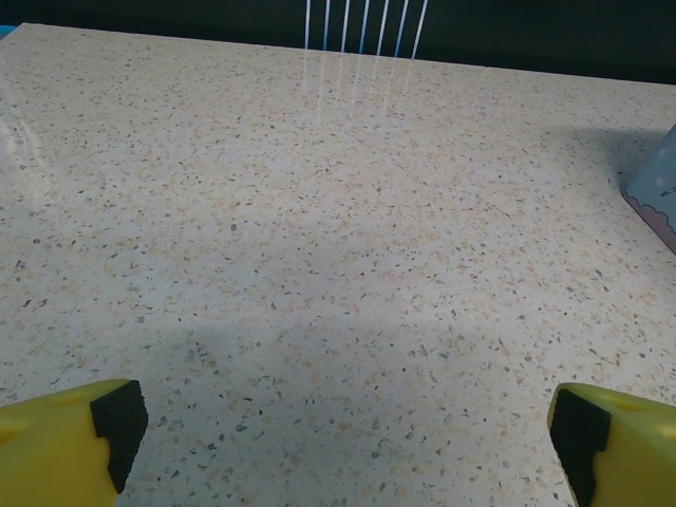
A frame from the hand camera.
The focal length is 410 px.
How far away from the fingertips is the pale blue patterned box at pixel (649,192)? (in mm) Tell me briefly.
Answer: That's about 280mm.
